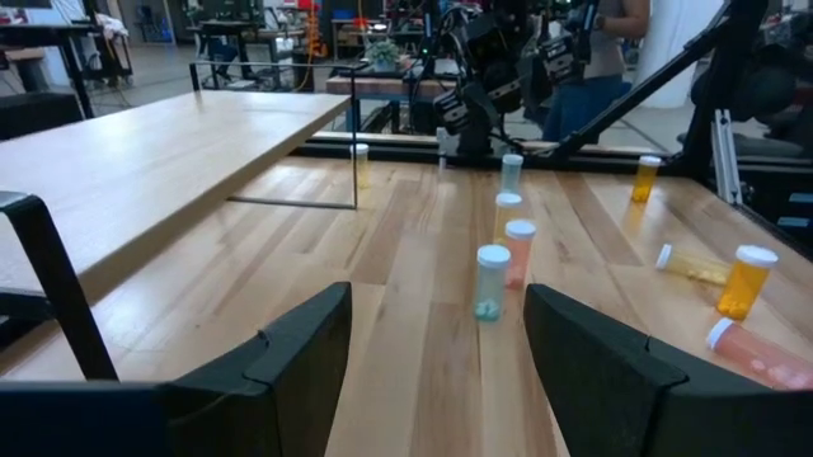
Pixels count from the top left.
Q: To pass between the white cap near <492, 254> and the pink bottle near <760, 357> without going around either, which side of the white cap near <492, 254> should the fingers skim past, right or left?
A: Right
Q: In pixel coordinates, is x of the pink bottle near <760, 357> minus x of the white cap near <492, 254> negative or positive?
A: Positive
